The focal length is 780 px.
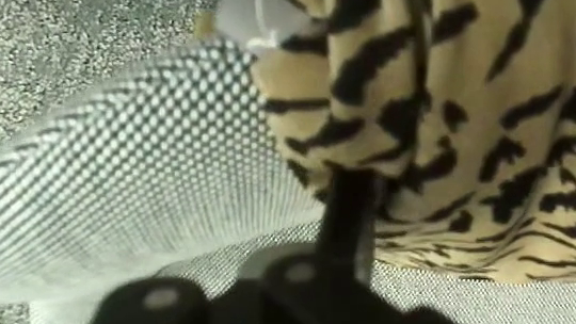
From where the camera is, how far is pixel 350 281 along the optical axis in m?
0.12

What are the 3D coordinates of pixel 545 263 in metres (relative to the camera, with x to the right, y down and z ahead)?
(0.060, 0.024, 0.180)

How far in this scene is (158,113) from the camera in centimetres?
15.0

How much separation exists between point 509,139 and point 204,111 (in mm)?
56

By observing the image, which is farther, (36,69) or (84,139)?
(36,69)

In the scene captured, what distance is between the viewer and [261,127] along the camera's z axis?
0.15 meters

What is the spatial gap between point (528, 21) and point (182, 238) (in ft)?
0.39

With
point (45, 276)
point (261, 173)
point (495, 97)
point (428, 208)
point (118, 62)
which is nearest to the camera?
point (495, 97)

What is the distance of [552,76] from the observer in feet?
0.39

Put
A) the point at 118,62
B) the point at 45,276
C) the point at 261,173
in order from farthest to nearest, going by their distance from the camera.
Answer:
1. the point at 118,62
2. the point at 45,276
3. the point at 261,173

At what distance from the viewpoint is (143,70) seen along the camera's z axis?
150 millimetres

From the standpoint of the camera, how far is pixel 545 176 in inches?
5.68

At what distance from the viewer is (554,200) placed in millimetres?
155

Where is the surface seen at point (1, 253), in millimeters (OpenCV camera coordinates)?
(-62, 20, 193)

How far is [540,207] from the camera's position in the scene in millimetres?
157

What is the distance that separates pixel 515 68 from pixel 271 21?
0.04 metres

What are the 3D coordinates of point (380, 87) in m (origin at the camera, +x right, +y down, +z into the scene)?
(0.014, -0.011, 0.121)

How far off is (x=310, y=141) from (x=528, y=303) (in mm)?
395

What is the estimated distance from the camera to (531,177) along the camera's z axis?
0.14 meters

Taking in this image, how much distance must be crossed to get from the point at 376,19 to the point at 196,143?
5.1 centimetres

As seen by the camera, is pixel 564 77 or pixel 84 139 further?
pixel 84 139

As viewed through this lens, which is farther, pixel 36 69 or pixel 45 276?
pixel 36 69

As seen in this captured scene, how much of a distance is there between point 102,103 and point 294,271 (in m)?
0.06
